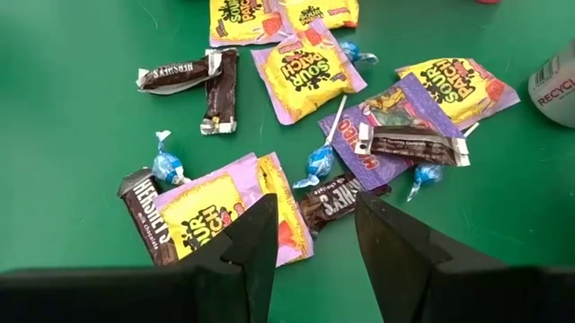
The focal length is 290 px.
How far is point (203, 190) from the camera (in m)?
0.210
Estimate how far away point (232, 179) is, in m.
0.211
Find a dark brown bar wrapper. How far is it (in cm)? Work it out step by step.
Pixel: (218, 124)
Opposite edges: (206, 91), (235, 91)
Apparent span = 235 - 206 = 29 px
True span ≈ 2.5 cm
Distance = focal length * true span / apparent span = 290 * 2.5 / 29 = 25.0 cm
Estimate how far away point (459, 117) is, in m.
0.239
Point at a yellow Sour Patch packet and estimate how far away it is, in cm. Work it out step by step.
Pixel: (308, 73)
Opposite edges: (268, 89), (342, 52)
Apparent span = sqrt((342 - 268)^2 + (89 - 52)^2) = 83 px
True span ≈ 7.3 cm
Distance = focal length * true span / apparent span = 290 * 7.3 / 83 = 25.5 cm
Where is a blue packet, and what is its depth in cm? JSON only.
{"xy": [166, 167], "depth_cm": 21.8}
